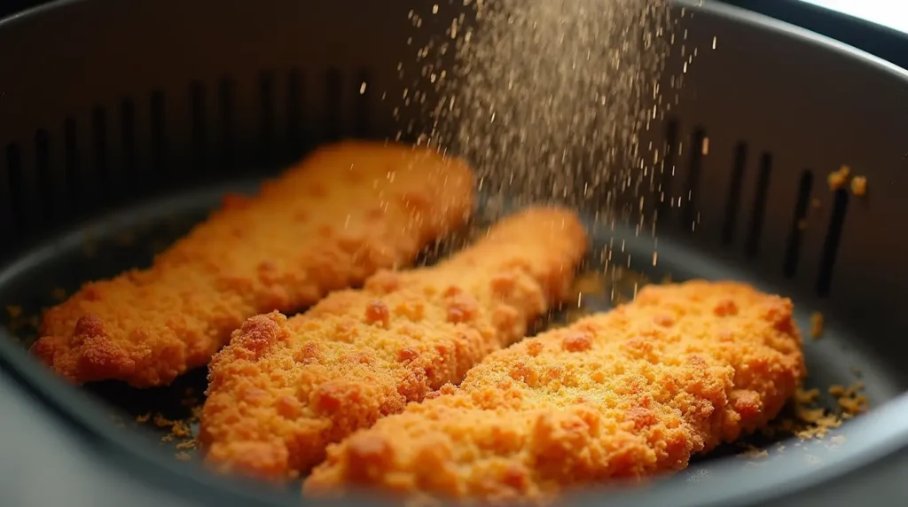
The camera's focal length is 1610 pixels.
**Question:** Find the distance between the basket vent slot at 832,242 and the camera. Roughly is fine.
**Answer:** 41 cm.

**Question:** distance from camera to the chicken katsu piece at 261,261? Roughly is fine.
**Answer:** 39 cm.

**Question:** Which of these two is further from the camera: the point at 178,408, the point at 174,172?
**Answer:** The point at 174,172.

